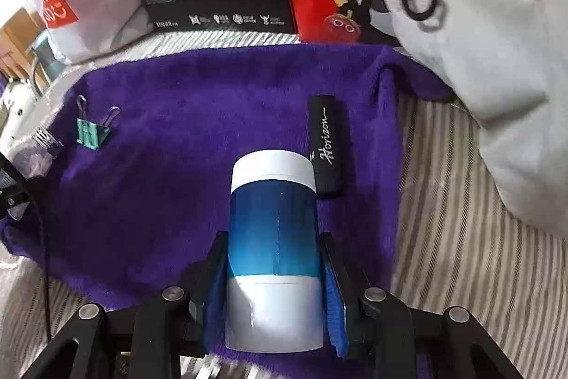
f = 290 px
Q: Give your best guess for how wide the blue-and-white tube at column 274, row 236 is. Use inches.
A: 1.3
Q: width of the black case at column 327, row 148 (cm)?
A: 2.1
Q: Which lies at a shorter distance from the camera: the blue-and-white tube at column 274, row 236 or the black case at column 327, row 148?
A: blue-and-white tube
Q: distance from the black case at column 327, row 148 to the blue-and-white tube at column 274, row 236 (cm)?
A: 9.9
